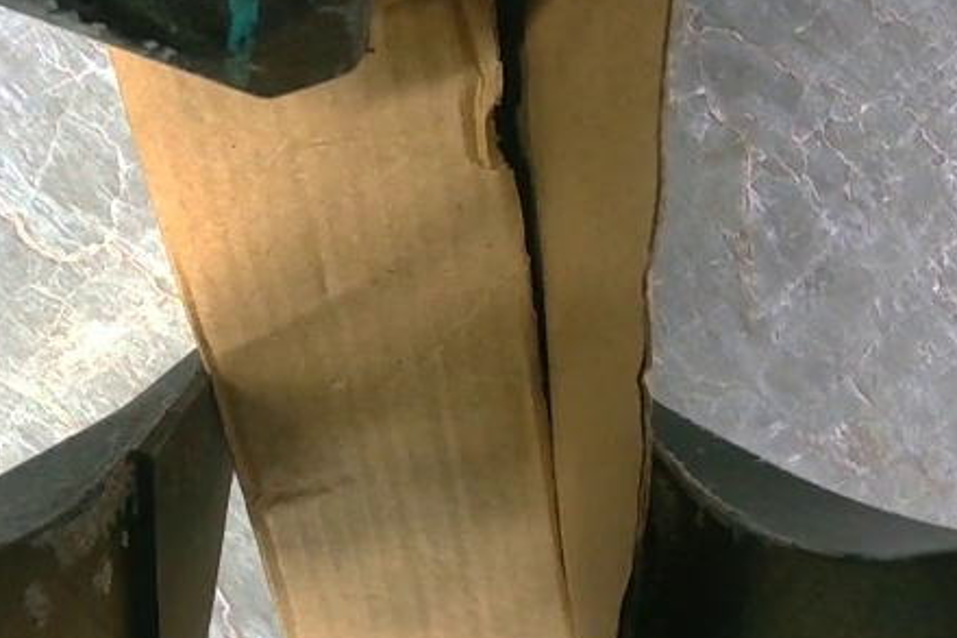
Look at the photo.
Q: How far is it from the fingertips to the box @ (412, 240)?
A: approx 4.1 centimeters
